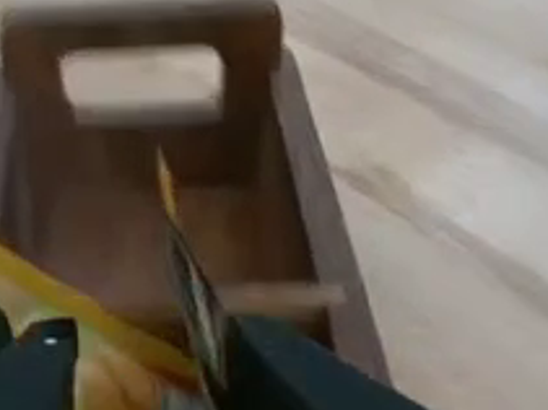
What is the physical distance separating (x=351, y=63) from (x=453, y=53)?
3.5 cm

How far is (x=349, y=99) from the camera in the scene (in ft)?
0.944

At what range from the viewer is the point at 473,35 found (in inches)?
12.61

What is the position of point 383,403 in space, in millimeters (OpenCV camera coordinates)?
(9, 18, 81)

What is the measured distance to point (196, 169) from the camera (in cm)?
23.0

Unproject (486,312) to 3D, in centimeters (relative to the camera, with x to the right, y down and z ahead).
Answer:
(5.0, 2.6, 22.4)

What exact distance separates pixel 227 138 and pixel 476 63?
4.67 inches

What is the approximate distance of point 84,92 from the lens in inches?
11.08

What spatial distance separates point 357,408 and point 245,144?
0.151 m

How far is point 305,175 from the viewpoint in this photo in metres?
0.187

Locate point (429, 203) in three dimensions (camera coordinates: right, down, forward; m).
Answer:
(0.041, -0.001, 0.252)

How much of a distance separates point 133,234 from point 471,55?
0.480ft

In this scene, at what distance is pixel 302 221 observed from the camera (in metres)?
0.179

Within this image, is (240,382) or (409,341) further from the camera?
(409,341)

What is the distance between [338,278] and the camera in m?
0.164

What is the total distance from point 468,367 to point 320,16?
0.523 ft

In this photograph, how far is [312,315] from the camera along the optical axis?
0.512 ft

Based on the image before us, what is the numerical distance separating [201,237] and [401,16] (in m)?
0.144

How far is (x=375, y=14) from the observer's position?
32.8 cm
